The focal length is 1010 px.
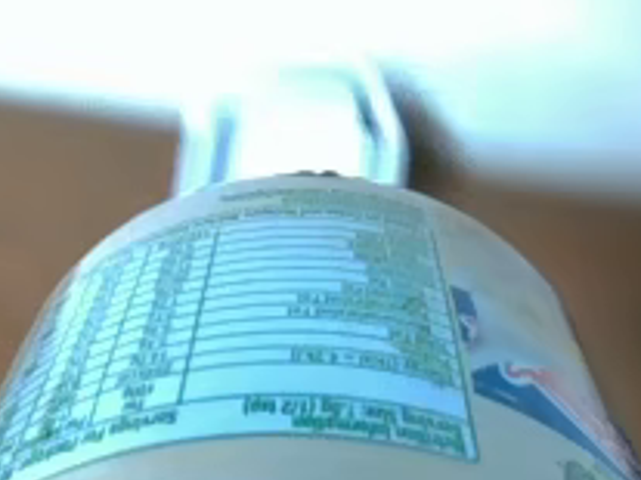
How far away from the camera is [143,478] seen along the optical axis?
0.218ft

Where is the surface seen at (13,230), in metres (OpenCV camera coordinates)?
(-0.157, -0.004, 0.509)

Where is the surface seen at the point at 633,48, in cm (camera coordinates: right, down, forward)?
(13.0, -8.0, 43.2)

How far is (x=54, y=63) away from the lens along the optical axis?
1.782 feet

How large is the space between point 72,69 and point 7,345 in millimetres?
159

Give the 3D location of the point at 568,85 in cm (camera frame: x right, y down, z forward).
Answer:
(11.0, -6.9, 46.0)

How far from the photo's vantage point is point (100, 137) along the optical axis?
535mm

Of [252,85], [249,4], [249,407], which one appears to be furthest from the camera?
[249,4]

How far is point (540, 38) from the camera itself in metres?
0.440

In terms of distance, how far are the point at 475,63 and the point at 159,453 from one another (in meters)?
0.414

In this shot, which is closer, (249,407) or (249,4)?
(249,407)

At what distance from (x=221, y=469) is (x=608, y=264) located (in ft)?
1.400

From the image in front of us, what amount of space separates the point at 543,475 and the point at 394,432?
0.011m

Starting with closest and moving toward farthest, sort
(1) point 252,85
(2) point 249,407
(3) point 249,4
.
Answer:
1. (2) point 249,407
2. (1) point 252,85
3. (3) point 249,4

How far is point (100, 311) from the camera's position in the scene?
8.9 centimetres

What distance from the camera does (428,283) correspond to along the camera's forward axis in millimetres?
89

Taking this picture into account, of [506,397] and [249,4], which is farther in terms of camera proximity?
[249,4]

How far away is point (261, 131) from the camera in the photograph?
42.6 cm

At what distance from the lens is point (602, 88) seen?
1.500ft

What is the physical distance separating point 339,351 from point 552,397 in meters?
0.018

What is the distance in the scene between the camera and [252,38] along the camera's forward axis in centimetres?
48.5
